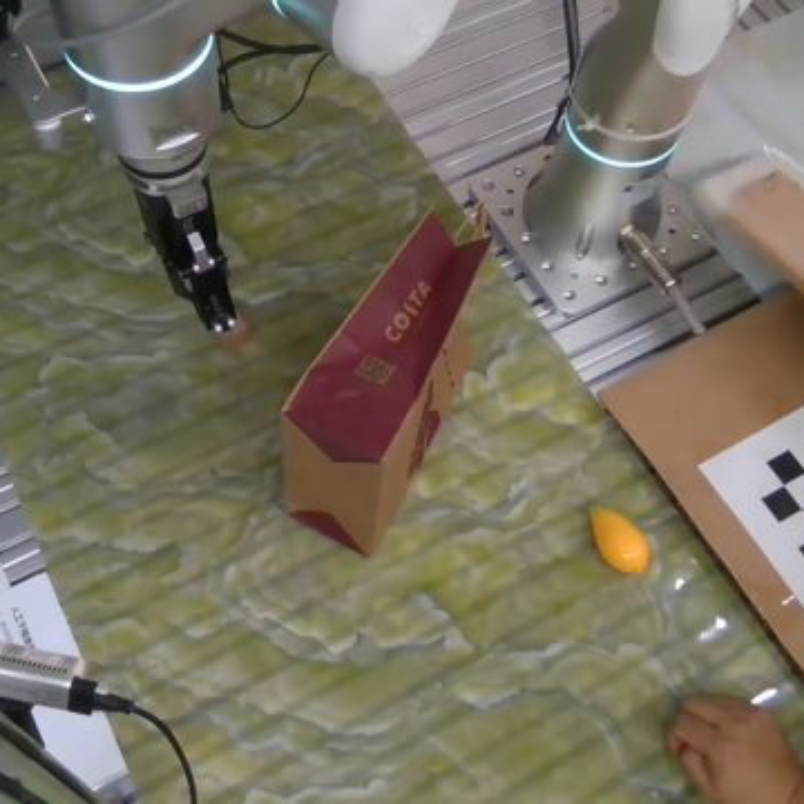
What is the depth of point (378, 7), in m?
0.609
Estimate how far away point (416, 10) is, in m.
0.629
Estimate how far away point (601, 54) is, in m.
0.998
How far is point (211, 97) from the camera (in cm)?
73.1
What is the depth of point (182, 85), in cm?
69.6
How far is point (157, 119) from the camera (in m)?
0.707
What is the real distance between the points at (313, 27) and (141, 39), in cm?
10.8
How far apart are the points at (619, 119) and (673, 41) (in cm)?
11.7
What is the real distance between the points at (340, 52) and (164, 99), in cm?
13.4
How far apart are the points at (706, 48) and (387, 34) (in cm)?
45.7
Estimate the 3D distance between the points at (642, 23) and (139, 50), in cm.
49.4
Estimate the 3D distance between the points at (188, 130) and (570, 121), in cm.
50.8
